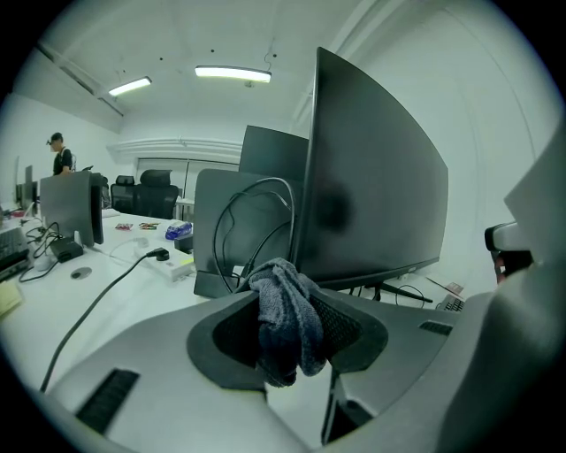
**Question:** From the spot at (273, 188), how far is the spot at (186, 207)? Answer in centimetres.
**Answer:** It comes to 343.5 centimetres.

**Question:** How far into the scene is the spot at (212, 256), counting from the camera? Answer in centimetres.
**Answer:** I'd estimate 26.5 centimetres.

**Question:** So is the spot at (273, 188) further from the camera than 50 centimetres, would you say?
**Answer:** no

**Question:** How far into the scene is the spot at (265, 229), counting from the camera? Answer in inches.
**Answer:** Approximately 10.8 inches.

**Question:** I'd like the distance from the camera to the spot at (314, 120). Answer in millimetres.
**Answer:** Close to 121 millimetres.

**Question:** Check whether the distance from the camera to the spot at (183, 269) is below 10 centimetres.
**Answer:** no

